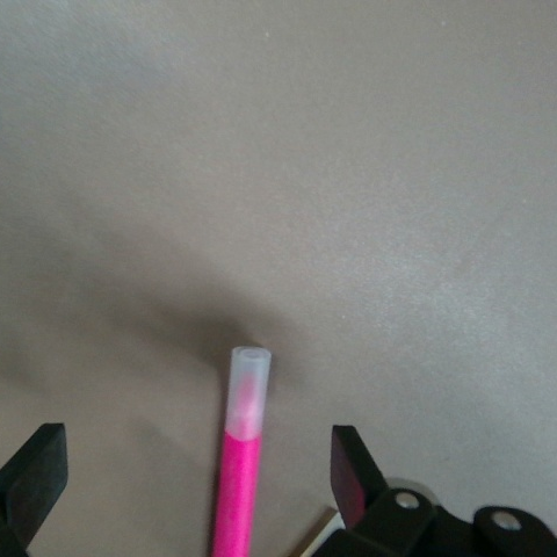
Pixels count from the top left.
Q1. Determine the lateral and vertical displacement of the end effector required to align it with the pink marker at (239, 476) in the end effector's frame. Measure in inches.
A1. right 0.6 in; down 0.8 in

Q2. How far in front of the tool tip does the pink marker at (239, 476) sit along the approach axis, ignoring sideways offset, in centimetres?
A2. 2.2 cm

